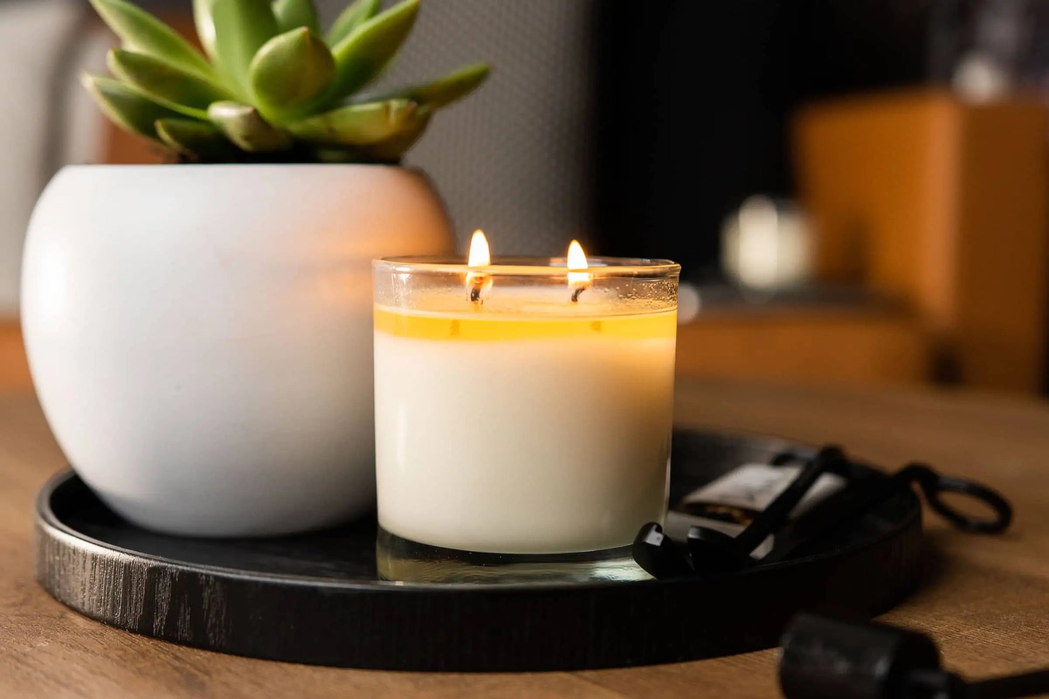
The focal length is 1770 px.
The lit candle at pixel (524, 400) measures 103 mm across.
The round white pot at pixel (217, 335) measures 133 mm across.
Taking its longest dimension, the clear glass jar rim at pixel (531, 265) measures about 91 mm.
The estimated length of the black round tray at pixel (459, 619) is 245 mm.
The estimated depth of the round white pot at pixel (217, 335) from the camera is 560 mm.
